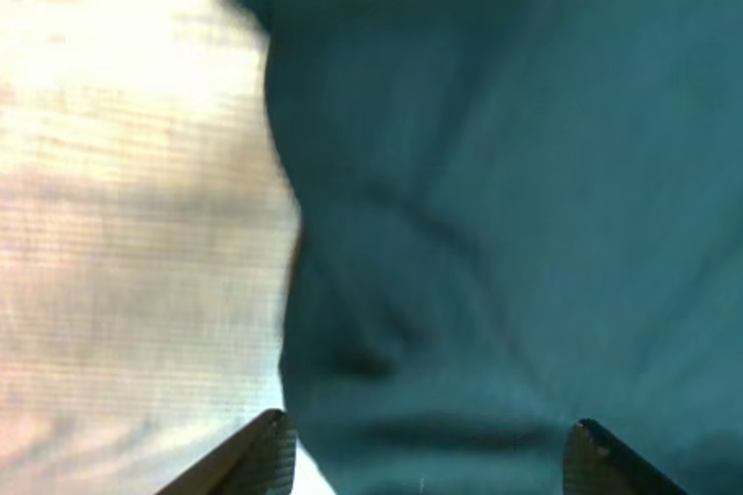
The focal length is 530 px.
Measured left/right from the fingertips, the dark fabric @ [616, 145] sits 65 mm to the right.
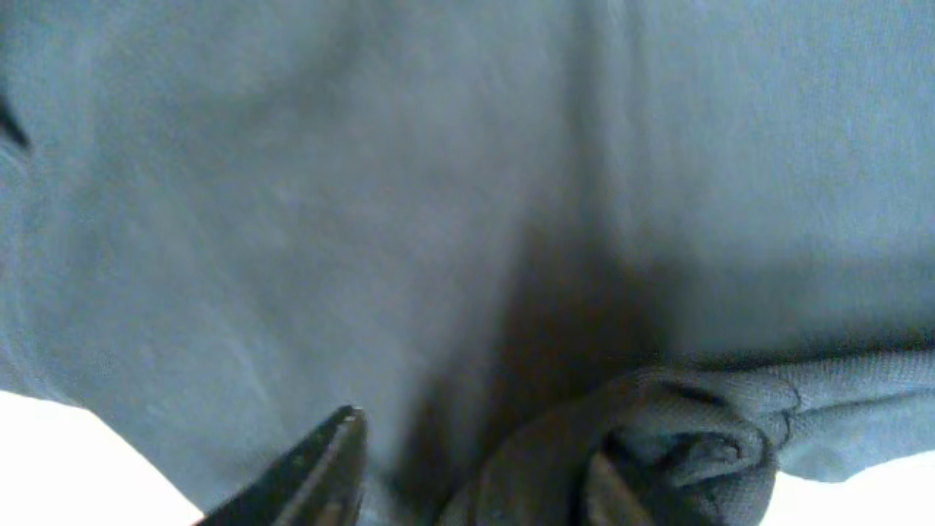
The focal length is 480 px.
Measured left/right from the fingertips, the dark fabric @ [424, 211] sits 13 mm to the left.
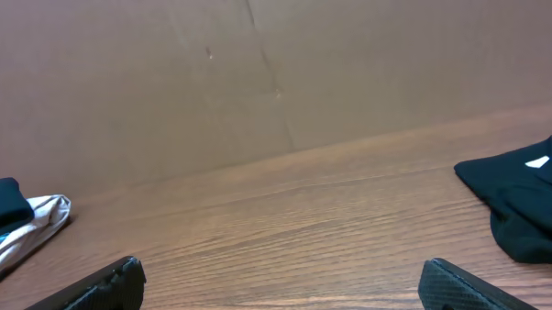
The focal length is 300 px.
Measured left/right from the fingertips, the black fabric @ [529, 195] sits 258 mm to the right.
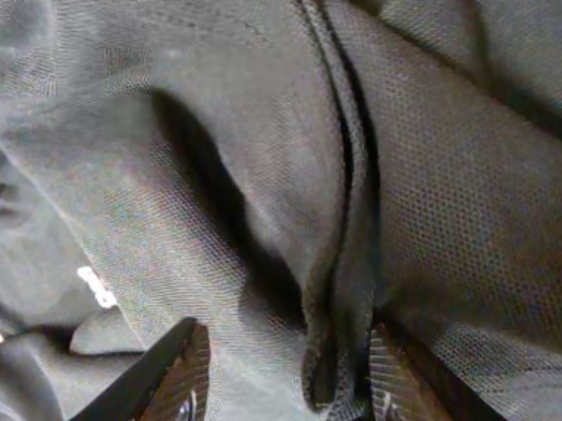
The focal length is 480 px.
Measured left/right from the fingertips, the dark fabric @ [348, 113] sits 11 mm to the right.
